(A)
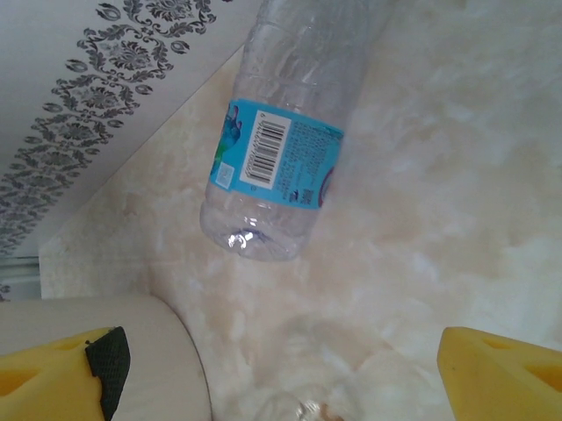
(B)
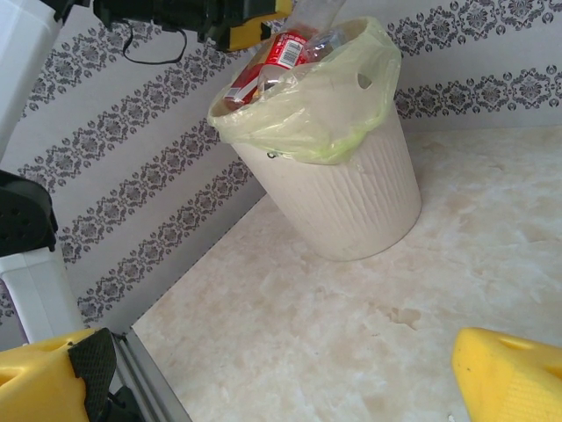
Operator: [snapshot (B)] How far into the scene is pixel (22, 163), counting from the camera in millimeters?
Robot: 644 mm.
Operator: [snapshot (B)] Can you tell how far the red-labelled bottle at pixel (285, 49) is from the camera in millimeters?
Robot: 425 mm.
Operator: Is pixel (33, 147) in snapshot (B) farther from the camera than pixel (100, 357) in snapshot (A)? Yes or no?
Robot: Yes.
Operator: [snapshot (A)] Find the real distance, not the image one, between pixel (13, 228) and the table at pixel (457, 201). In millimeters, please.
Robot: 608 mm.
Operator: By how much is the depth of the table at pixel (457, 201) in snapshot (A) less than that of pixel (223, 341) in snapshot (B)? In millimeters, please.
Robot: 399 mm.
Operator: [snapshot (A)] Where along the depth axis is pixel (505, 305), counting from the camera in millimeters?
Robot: 161 mm.
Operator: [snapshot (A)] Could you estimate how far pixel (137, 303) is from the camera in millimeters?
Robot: 322 mm.
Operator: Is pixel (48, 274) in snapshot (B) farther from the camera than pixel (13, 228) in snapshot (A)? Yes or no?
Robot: No.
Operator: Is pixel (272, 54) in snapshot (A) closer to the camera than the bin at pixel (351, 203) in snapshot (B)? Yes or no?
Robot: Yes.
